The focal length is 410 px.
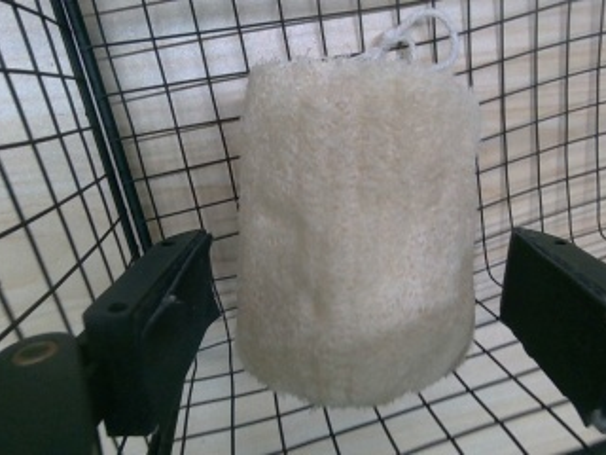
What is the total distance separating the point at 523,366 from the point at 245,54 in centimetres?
17.7

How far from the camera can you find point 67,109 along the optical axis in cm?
12.5

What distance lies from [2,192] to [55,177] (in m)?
0.016

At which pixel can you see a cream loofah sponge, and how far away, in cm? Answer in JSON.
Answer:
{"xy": [353, 228], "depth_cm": 8.6}

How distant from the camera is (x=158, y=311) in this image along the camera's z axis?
7.0cm

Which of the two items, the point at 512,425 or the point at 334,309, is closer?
the point at 334,309

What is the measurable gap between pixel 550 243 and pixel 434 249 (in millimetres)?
24

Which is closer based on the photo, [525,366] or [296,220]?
[296,220]

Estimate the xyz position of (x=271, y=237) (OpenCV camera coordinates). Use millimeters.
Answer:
(-7, 2, 95)

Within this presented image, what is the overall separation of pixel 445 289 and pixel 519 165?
3.57 inches

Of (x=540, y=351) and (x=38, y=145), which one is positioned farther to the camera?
(x=38, y=145)

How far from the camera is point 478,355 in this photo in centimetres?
17.7

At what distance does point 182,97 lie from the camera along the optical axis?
0.129m

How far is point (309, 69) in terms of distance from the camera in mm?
87

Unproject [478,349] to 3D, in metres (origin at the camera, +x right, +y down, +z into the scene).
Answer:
(0.077, 0.054, 0.177)

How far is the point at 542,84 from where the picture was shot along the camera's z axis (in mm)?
148

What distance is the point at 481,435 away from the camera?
0.192m

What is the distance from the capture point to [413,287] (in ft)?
0.290
